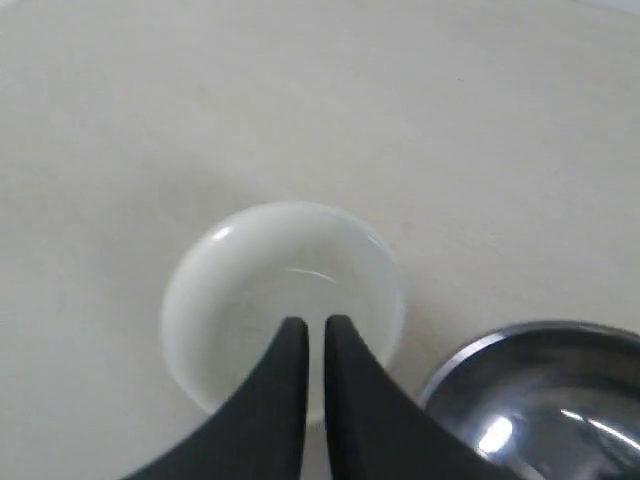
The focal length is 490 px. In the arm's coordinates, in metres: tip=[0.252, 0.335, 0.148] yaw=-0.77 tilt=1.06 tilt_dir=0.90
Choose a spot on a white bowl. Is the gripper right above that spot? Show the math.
White bowl: pixel (271, 284)
Where the gripper would land: below the picture
Offset right in the picture ≈ -0.051 m
Offset up in the picture ≈ 0.116 m
Picture right, in the arm's axes = (cos(yaw), sin(yaw)) = (cos(-0.77), sin(-0.77)) = (0.718, -0.696)
Picture up, in the arm's axes = (-sin(yaw), cos(yaw)) = (0.696, 0.718)
Move = offset right * picture right + offset up * picture up = -0.051 * (0.718, -0.696) + 0.116 * (0.696, 0.718) = (0.044, 0.119) m
Goal = tip + move = (0.252, 0.335) + (0.044, 0.119) = (0.296, 0.454) m
Length of the move = sqrt(0.044^2 + 0.119^2) = 0.127 m
Lined up (within 0.02 m)? 0.127 >= 0.02, so no
